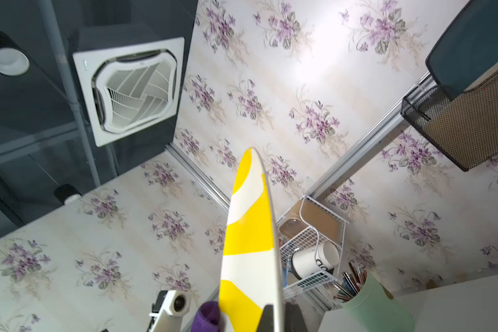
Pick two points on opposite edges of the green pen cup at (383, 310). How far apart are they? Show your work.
True size: about 10.3 cm
Edge pixels: (365, 328), (396, 299)
Size in the image = sqrt((396 - 365)^2 + (328 - 299)^2) = 42 px
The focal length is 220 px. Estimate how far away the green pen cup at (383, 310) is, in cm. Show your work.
Distance from the camera = focal length * true size / size in the image = 220 * 10.3 / 42 = 54.0 cm
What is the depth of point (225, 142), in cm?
81.0
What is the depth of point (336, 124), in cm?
57.2
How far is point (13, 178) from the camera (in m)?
2.188
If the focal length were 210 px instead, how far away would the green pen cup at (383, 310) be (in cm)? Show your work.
Distance from the camera = focal length * true size / size in the image = 210 * 10.3 / 42 = 51.5 cm
